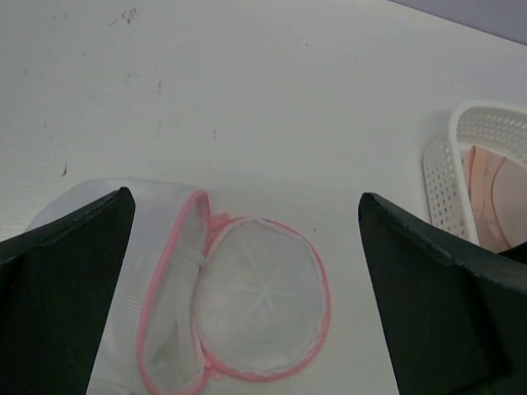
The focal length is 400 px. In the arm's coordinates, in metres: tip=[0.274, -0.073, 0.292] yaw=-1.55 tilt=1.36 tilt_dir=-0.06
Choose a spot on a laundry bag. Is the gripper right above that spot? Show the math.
Laundry bag: pixel (219, 295)
Going straight down, the gripper lands at: (161, 283)
Gap right in the image ≈ 0.065 m
Gap up in the image ≈ -0.001 m
Image right, in the arm's axes = (cos(yaw), sin(yaw)) = (cos(-1.55), sin(-1.55)) = (0.021, -1.000)
Image up, in the arm's axes = (-sin(yaw), cos(yaw)) = (1.000, 0.021)
Move = gap right × image right + gap up × image up = 0.065 × (0.021, -1.000) + (-0.001) × (1.000, 0.021) = (0.000, -0.065) m
New position = tip + move = (0.274, -0.073) + (0.000, -0.065) = (0.274, -0.138) m
Length of the move = √(0.000² + (-0.065)²) = 0.065 m
Lined up (within 0.02 m)? 0.065 ≥ 0.02, so no
